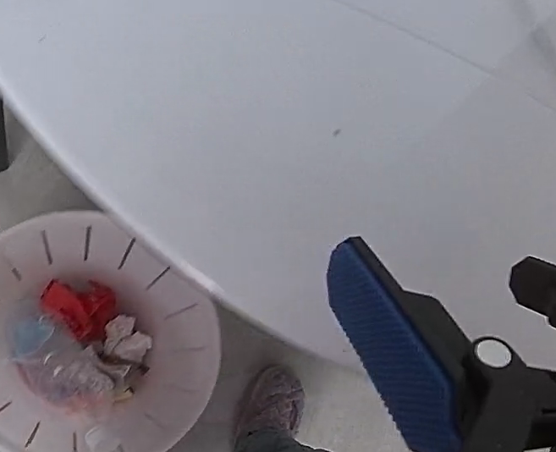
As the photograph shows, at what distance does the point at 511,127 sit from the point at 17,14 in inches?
14.46

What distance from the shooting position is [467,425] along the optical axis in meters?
0.08

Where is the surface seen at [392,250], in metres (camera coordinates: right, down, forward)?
(0.069, 0.017, 0.310)

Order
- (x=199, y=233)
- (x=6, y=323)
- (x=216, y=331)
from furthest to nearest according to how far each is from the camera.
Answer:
(x=6, y=323), (x=216, y=331), (x=199, y=233)

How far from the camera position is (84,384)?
0.59 metres

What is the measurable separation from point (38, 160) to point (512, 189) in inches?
35.40

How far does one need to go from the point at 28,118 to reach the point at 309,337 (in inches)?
7.56

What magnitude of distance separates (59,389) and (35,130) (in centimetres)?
45.3

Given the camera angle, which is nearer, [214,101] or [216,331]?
[214,101]

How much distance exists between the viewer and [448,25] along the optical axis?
0.39m

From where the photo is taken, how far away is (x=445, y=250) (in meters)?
0.33

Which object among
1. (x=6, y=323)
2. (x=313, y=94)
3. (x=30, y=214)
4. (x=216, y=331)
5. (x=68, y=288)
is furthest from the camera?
(x=30, y=214)

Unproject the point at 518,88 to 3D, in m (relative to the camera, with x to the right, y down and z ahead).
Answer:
(0.210, -0.099, 0.401)

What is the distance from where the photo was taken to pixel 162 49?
0.953 feet

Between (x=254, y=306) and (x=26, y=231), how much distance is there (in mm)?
290

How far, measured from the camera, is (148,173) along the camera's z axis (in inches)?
10.55

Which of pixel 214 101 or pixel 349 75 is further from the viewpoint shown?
pixel 349 75

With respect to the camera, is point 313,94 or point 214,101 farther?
point 313,94

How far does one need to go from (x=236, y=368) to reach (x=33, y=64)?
2.758 feet

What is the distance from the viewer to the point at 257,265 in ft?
0.91

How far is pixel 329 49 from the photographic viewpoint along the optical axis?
335mm

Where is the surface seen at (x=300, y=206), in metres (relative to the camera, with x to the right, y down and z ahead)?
(0.012, -0.010, 0.295)

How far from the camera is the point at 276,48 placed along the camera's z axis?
320mm
